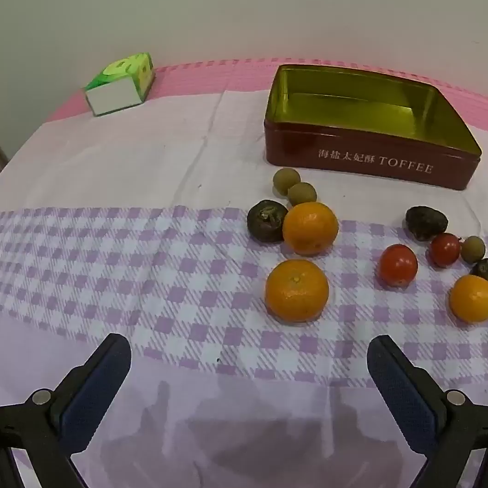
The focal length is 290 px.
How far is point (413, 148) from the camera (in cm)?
22.9
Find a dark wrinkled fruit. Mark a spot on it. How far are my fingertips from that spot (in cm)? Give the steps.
Where the fingertips would meet: at (247, 329), depth: about 13.1 cm
Dark wrinkled fruit: at (266, 217), depth: about 22.8 cm
Ahead = object depth - fingertip depth = 22.8 - 13.1 = 9.7 cm
Right of the fingertips: about 1.4 cm
Down from the fingertips: about -6.5 cm
Total distance = sqrt(ahead^2 + right^2 + down^2) = sqrt(9.7^2 + 1.4^2 + (-6.5)^2) = 11.8 cm
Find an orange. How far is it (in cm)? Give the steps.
Pixel: (296, 287)
Edge pixels: (265, 291), (328, 291)
Apparent size = 328 - 265 = 63 px
True size: about 4.3 cm
Depth = focal length * true size / apparent size = 290 * 4.3 / 63 = 19.8 cm
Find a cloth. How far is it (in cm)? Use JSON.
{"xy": [243, 425], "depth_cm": 16.5}
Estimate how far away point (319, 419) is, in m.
0.161
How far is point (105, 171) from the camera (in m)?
0.312
